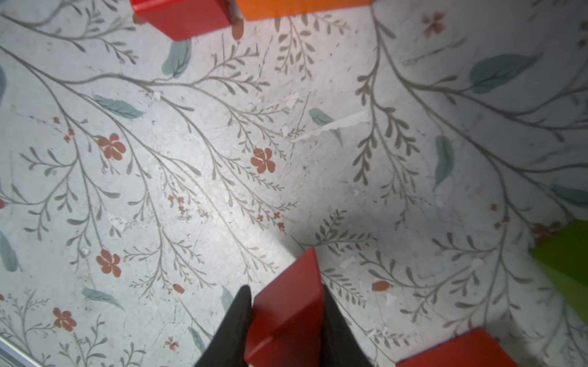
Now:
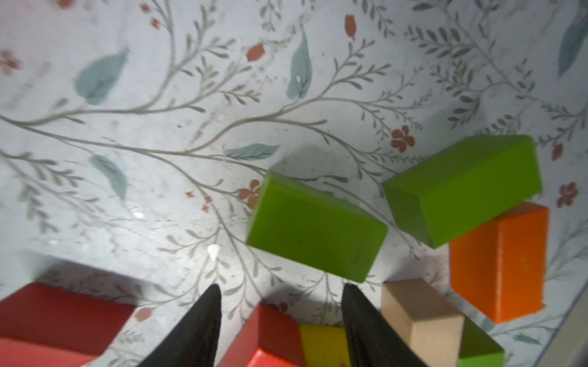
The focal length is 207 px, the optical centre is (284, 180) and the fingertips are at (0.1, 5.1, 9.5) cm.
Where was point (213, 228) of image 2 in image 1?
[490, 245]
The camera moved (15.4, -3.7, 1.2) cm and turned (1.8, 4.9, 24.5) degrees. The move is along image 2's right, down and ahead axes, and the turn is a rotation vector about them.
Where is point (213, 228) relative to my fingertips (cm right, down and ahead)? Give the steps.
Same point in image 1: (490, 245)
Lens distortion: small
Corrected for the turn = (490, 245) rotated by (-1.8, -4.9, -24.5) degrees = (467, 165)
Disparity in x = 467 - 213 = 254 px
Pixels from centre = 467 - 284 = 183 px
Depth = (focal length * move right - pixels from centre * move ahead) / disparity = (207 * 15.4 - 183 * 1.2) / 254 = (3187.8 - 219.6) / 254 = 2968.2 / 254 = 11.7 cm
Right of the camera = (x - centre x) * depth / focal length = (213 - 284) * 11.7 / 207 = -4.0 cm
Down from the camera = (y - centre y) * depth / focal length = (228 - 180) * 11.7 / 207 = 2.7 cm
From the fingertips = (right, down, depth) - fingertips = (-4.0, 2.7, 11.7) - (0.1, 5.1, 9.5) = (-4.1, -2.4, 2.2) cm
Between the fingers? no
